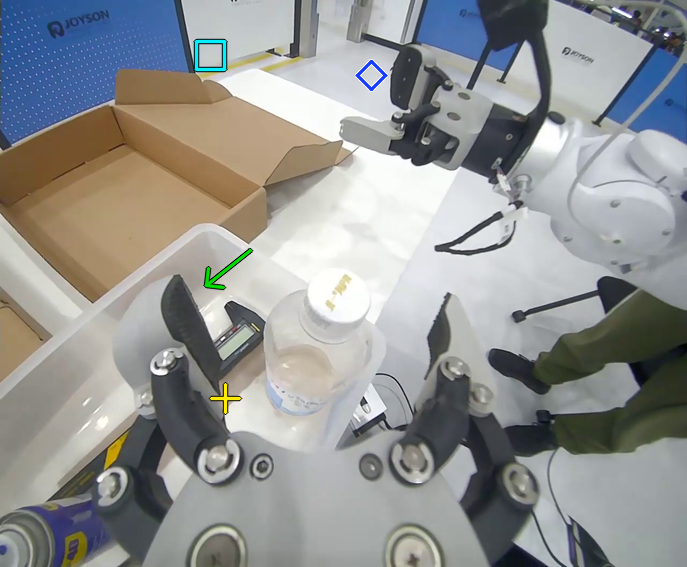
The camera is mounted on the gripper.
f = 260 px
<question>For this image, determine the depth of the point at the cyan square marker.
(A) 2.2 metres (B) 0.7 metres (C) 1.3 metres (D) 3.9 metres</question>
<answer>(A) 2.2 metres</answer>
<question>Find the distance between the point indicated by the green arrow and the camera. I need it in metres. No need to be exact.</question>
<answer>0.3 metres</answer>
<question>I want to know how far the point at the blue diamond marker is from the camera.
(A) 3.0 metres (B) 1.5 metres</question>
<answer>(A) 3.0 metres</answer>
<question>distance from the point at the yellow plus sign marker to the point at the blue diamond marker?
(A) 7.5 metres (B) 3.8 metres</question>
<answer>(B) 3.8 metres</answer>
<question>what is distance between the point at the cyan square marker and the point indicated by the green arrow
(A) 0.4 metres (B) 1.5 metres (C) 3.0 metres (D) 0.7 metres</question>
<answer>(C) 3.0 metres</answer>
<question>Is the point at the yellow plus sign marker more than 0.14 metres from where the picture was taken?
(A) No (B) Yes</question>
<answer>(B) Yes</answer>
